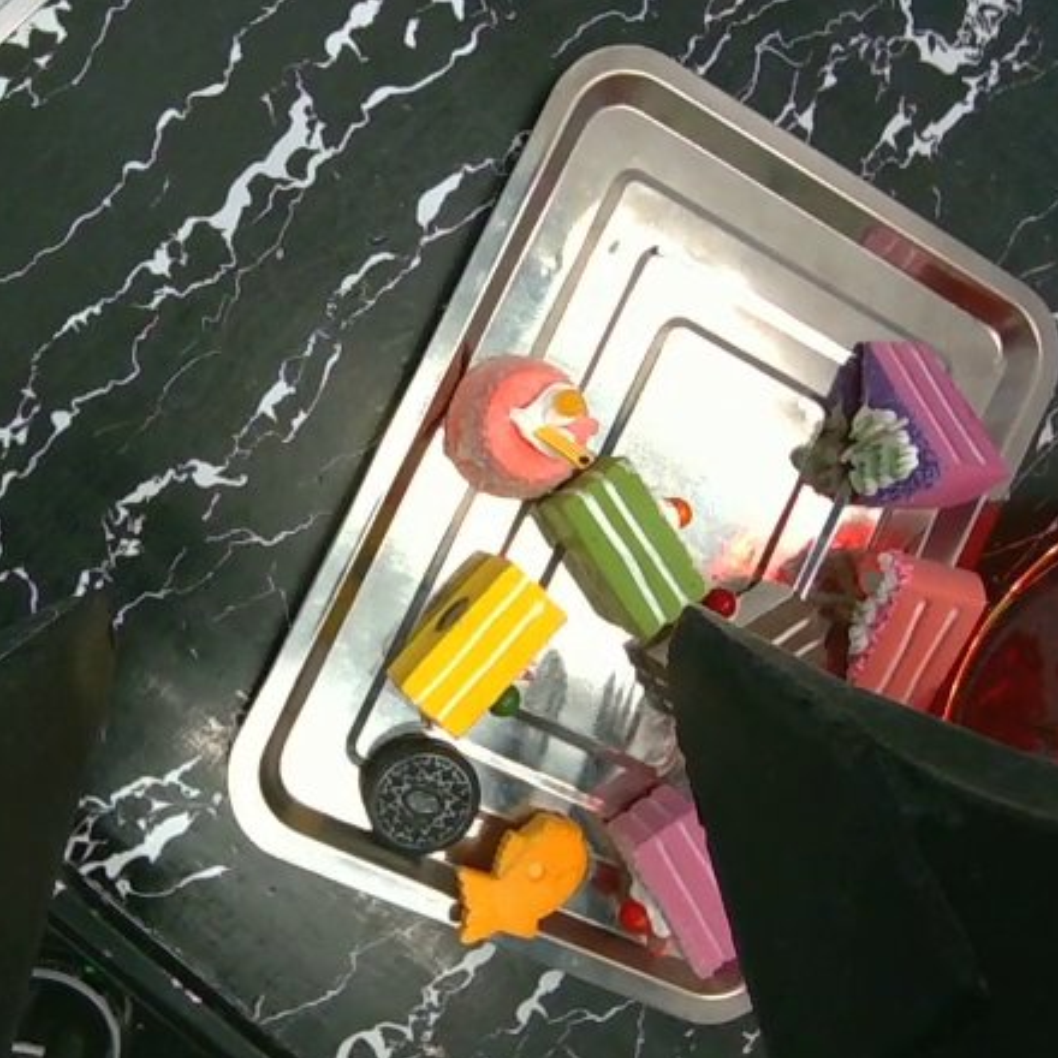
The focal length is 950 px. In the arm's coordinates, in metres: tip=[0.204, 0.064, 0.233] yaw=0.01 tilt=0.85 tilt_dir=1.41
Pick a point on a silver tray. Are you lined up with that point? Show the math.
Silver tray: at (672, 248)
Where the gripper would land if it went straight down: (282, 532)
Error right in the picture: about 0.158 m
Error up in the picture: about 0.115 m
Picture right, in the arm's axes = (cos(yaw), sin(yaw)) = (cos(0.01), sin(0.01)) = (1.000, 0.010)
Picture up, in the arm's axes = (-sin(yaw), cos(yaw)) = (-0.010, 1.000)
Move = error right * picture right + error up * picture up = 0.158 * (1.000, 0.010) + 0.115 * (-0.010, 1.000) = (0.157, 0.117) m
New position = tip + move = (0.204, 0.064) + (0.157, 0.117) = (0.361, 0.181) m
Length of the move = sqrt(0.157^2 + 0.117^2) = 0.196 m
Lined up (within 0.02 m)? 0.196 >= 0.02, so no
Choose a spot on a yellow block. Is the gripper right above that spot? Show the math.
Yellow block: at (491, 621)
Where the gripper would land if it went straight down: (282, 532)
Error right in the picture: about 0.075 m
Error up in the picture: about -0.032 m
Picture right, in the arm's axes = (cos(yaw), sin(yaw)) = (cos(0.01), sin(0.01)) = (1.000, 0.010)
Picture up, in the arm's axes = (-sin(yaw), cos(yaw)) = (-0.010, 1.000)
Move = error right * picture right + error up * picture up = 0.075 * (1.000, 0.010) + (-0.032) * (-0.010, 1.000) = (0.075, -0.031) m
New position = tip + move = (0.204, 0.064) + (0.075, -0.031) = (0.279, 0.033) m
Length of the move = sqrt(0.075^2 + (-0.031)^2) = 0.081 m
Lined up (within 0.02 m)? 0.081 >= 0.02, so no
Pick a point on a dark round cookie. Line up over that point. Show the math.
Dark round cookie: at (421, 794)
Where the gripper would land if it went straight down: (282, 532)
Error right in the picture: about 0.052 m
Error up in the picture: about -0.101 m
Picture right, in the arm's axes = (cos(yaw), sin(yaw)) = (cos(0.01), sin(0.01)) = (1.000, 0.010)
Picture up, in the arm's axes = (-sin(yaw), cos(yaw)) = (-0.010, 1.000)
Move = error right * picture right + error up * picture up = 0.052 * (1.000, 0.010) + (-0.101) * (-0.010, 1.000) = (0.053, -0.100) m
New position = tip + move = (0.204, 0.064) + (0.053, -0.100) = (0.257, -0.036) m
Length of the move = sqrt(0.053^2 + (-0.100)^2) = 0.113 m
Lined up to begin with (within 0.02 m)? 0.113 >= 0.02, so no
